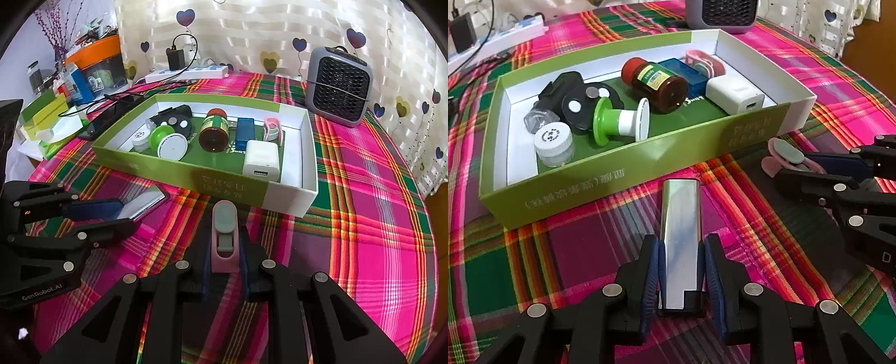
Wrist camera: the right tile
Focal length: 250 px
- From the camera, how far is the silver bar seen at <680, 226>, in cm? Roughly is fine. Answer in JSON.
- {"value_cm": 12}
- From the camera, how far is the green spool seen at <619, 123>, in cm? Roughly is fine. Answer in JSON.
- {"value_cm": 15}
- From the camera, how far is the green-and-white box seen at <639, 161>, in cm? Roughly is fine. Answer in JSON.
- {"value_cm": 13}
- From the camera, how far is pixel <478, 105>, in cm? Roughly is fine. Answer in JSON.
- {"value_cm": 20}
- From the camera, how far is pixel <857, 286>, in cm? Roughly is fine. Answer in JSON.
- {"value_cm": 11}
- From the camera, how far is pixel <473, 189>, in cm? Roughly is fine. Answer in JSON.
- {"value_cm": 14}
